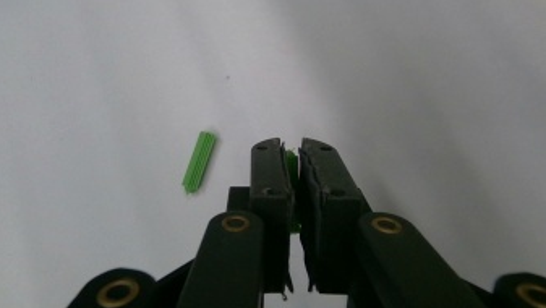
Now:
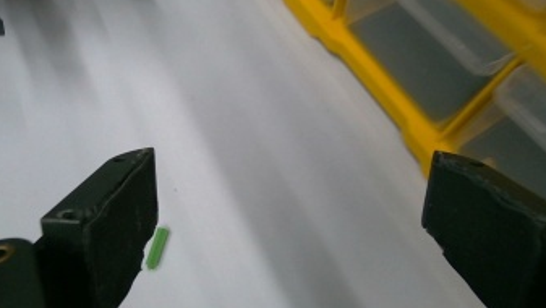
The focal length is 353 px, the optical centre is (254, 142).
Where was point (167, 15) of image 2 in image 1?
out of view
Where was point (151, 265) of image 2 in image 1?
[190, 187]
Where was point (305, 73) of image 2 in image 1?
out of view
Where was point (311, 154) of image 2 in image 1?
[447, 30]
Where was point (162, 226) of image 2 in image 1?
[207, 129]
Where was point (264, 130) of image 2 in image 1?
out of view
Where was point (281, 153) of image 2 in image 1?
[395, 27]
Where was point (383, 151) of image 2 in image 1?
out of view
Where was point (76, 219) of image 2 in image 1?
on the gripper
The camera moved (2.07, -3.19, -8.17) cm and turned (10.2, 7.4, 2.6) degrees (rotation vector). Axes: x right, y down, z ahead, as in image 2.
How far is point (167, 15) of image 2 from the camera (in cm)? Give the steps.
In image 1: out of view, so can't triangulate
Estimated depth ≈ 31.1 cm
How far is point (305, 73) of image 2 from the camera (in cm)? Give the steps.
In image 1: out of view, so can't triangulate
Estimated depth ≈ 27.9 cm
